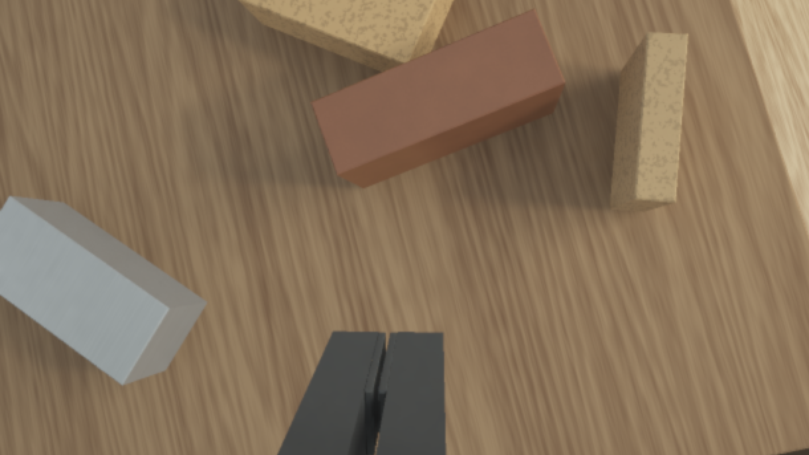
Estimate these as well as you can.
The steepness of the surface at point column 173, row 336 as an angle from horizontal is 90 degrees.
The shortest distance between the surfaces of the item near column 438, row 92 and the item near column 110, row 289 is 11.7 cm.
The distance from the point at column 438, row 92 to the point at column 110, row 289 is 20.5 cm.
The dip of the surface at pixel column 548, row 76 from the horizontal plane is 0 degrees.
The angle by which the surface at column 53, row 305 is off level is 0 degrees.
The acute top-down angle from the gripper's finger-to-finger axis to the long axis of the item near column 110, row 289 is 32 degrees.
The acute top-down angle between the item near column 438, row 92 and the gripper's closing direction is 21 degrees.
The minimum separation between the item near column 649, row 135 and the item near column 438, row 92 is 3.5 cm.
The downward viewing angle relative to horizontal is 80 degrees.
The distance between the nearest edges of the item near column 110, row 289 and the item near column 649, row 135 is 24.2 cm.
